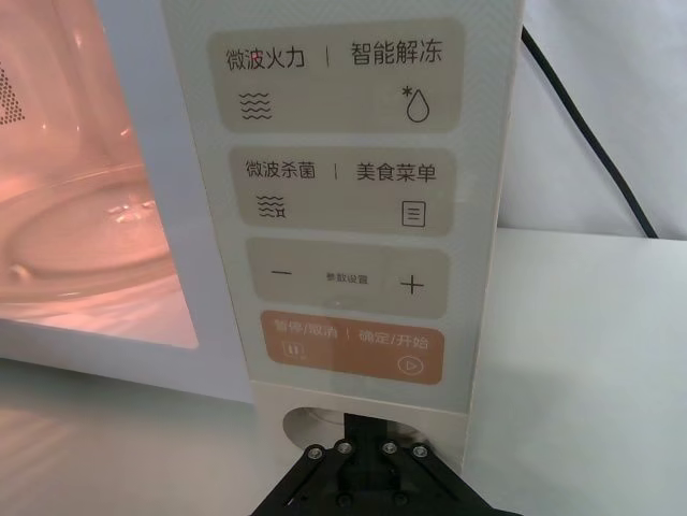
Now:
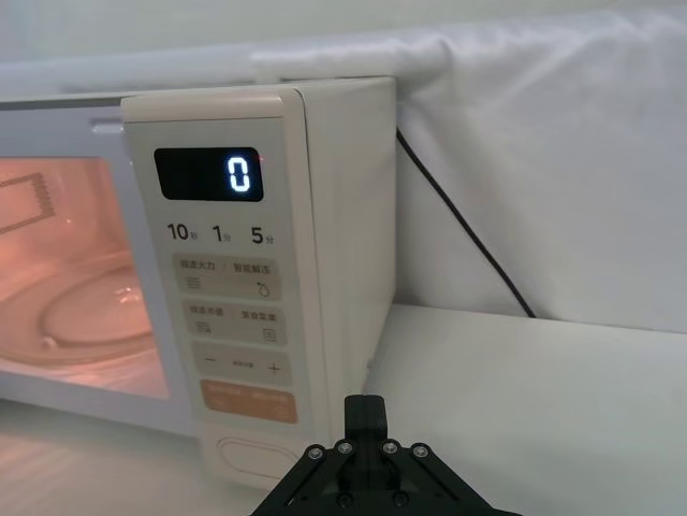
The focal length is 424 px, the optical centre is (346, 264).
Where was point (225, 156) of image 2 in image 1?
out of view
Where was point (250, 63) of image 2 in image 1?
out of view
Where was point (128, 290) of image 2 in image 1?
[125, 208]
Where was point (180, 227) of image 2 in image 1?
out of view
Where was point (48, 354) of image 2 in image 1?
[18, 287]
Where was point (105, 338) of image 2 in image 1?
[98, 265]
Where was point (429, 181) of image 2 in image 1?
[532, 49]
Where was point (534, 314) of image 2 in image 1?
[655, 233]
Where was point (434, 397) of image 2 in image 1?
[559, 338]
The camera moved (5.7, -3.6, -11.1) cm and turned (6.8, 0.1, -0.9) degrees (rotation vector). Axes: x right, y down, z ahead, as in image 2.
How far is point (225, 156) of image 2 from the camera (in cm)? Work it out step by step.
Match in image 1: out of view, so can't triangulate
Depth ≈ 18.4 cm
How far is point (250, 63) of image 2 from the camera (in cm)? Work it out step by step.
Match in image 1: out of view, so can't triangulate
Depth ≈ 44.6 cm
